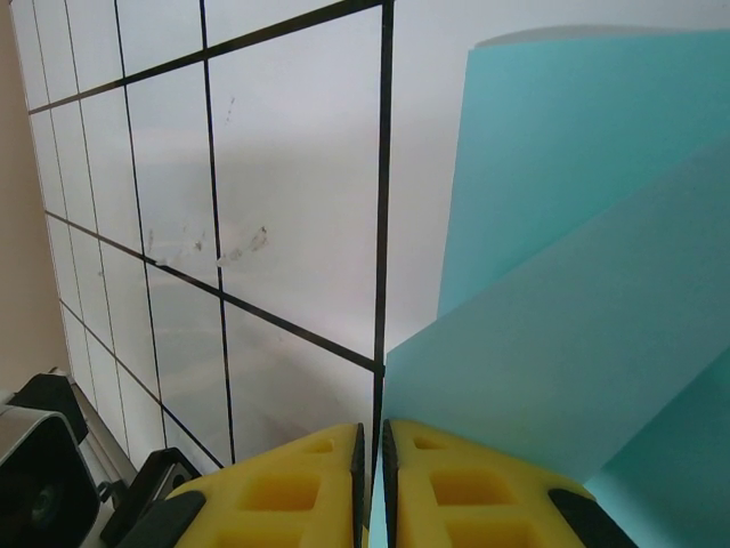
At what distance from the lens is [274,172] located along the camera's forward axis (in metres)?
0.157

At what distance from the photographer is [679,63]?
0.223ft

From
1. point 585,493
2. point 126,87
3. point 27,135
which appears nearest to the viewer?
point 585,493

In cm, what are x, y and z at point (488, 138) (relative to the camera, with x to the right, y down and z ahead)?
(2.6, -2.9, 9.4)

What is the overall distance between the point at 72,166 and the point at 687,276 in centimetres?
42.6

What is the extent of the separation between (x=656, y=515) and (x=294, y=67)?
0.473 ft

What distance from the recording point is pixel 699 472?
2.91 inches

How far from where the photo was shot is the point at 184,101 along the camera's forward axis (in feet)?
0.651

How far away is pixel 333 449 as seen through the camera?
76 millimetres

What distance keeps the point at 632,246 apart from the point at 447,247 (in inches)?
1.63

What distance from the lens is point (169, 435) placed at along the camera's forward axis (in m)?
0.301

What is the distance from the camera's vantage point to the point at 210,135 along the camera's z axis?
18.6cm

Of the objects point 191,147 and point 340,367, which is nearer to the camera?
point 340,367

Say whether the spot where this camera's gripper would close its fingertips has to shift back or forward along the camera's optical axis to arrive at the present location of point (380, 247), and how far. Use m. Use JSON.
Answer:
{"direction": "forward", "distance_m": 0.033}

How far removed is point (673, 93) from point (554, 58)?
0.022m

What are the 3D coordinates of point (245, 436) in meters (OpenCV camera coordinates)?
(-0.056, 0.075, 0.212)

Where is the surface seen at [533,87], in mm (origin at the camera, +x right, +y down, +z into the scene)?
(32, -36, 85)

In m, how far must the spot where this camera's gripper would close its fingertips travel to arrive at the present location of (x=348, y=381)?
0.055

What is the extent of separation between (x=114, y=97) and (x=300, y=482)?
27.6cm

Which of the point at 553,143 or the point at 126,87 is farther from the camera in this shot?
the point at 126,87

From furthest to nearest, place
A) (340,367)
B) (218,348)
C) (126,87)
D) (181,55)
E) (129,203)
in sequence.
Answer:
(129,203) > (126,87) > (218,348) > (181,55) > (340,367)

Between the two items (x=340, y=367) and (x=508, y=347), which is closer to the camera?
(x=508, y=347)

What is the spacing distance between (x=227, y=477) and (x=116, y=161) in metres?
0.273

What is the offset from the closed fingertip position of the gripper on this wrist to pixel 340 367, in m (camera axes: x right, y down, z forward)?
(-0.010, -0.005, 0.056)

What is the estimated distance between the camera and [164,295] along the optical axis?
10.21 inches

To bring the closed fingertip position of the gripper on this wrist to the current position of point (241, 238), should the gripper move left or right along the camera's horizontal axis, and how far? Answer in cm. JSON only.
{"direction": "left", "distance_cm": 5.2}

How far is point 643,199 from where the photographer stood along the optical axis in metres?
0.072
